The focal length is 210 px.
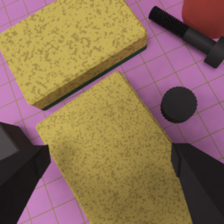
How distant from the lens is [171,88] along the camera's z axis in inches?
6.14

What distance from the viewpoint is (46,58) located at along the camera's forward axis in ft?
0.546

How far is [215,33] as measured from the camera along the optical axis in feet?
0.550

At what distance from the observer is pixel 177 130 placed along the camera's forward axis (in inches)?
6.49

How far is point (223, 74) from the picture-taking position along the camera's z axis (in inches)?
6.62

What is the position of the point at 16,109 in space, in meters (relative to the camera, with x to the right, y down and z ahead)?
(-0.082, -0.002, 0.190)

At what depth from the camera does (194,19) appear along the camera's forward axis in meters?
0.165

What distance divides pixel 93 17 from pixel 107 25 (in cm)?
1.4

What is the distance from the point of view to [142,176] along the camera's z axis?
5.22 inches

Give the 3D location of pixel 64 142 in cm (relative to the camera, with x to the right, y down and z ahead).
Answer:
(-3.1, 2.1, 14.5)

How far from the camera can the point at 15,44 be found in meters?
0.173

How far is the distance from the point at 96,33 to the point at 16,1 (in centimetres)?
10.5

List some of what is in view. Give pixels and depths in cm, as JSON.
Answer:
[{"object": "bolt", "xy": [193, 37], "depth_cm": 16.1}, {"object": "sponge", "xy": [116, 156], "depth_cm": 13.8}, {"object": "cap", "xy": [178, 104], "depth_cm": 15.3}]
